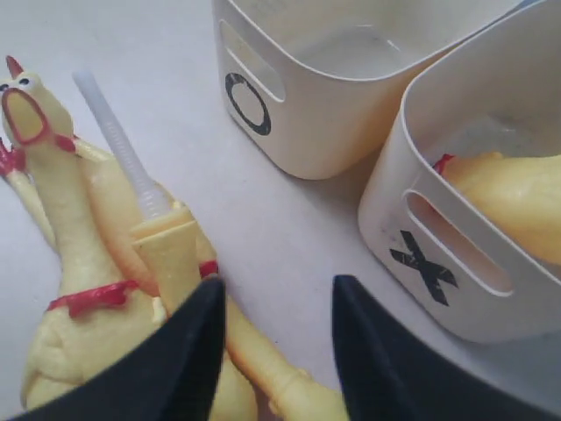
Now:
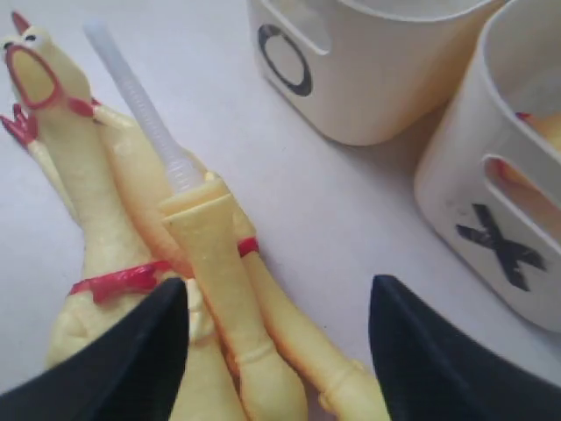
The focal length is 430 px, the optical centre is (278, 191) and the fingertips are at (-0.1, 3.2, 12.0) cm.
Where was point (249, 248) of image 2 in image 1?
[209, 270]
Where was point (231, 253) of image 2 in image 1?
[193, 273]
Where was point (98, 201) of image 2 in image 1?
[76, 226]
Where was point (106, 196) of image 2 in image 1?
[83, 223]
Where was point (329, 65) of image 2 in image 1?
[284, 111]
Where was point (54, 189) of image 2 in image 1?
[30, 216]
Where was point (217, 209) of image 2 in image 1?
[182, 234]
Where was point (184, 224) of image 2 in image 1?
[152, 247]
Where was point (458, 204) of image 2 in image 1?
[390, 231]
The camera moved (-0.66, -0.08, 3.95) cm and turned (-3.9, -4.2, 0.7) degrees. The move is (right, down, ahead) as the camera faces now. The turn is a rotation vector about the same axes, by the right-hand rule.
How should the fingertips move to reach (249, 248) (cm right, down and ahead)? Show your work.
In image 1: (209, 270)
Lens distortion: small
Corrected for the turn = (209, 270) rotated by (3.9, 4.2, -0.7) degrees = (242, 240)
Disparity in y = 240 - 248 = -8 px, too small to triangulate
Estimated depth: about 25.9 cm
Right of the camera = (x - centre x) * depth / focal length = (249 - 278) * 25.9 / 430 = -1.7 cm
Down from the camera = (y - centre y) * depth / focal length = (248 - 191) * 25.9 / 430 = 3.4 cm
Offset = (right, down, depth) - fingertips = (-1.7, 3.4, 25.9) - (-0.1, 3.2, 12.0) = (-1.6, 0.2, 13.9) cm
Between the fingers? no
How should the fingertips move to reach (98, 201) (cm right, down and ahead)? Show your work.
In image 1: (76, 226)
Lens distortion: small
Corrected for the turn = (76, 226) rotated by (3.9, 4.2, -0.7) degrees = (114, 198)
Disparity in x = 114 - 98 = 16 px
Pixels from centre = 114 - 278 = -164 px
Depth = (focal length * move right - pixels from centre * move ahead) / disparity = (430 * (-0.66) - (-164) * 3.95) / 16 = (-283.8 - (-647.8)) / 16 = 364 / 16 = 22.8 cm
Right of the camera = (x - centre x) * depth / focal length = (98 - 278) * 22.8 / 430 = -9.5 cm
Down from the camera = (y - centre y) * depth / focal length = (201 - 191) * 22.8 / 430 = 0.5 cm
Offset = (right, down, depth) - fingertips = (-9.5, 0.5, 22.8) - (-0.1, 3.2, 12.0) = (-9.4, -2.7, 10.8) cm
Between the fingers? no
